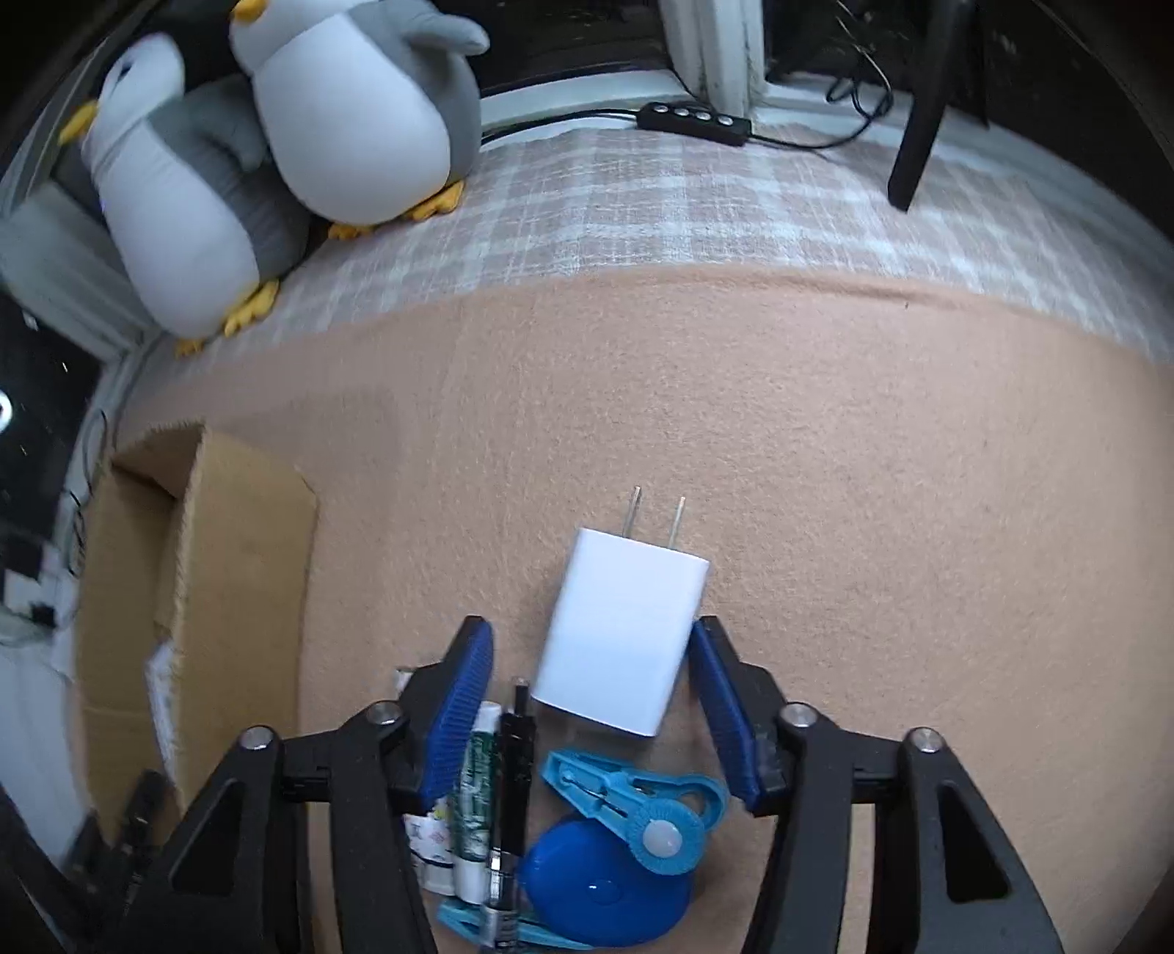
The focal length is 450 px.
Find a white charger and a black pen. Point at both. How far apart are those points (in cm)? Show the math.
White charger: at (625, 610), depth ≈ 10.8 cm
Black pen: at (515, 737), depth ≈ 11.4 cm
Difference across the image ≈ 4.9 cm
Depth difference = 11.4 − 10.8 = 0.6 cm
Distance = √(difference across the image² + depth difference²) = √(4.9² + 0.6²) = 4.9 cm
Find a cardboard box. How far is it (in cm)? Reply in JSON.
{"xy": [213, 568], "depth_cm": 10.6}
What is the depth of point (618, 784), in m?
0.100
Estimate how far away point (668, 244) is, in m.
0.169
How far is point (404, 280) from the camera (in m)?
0.201
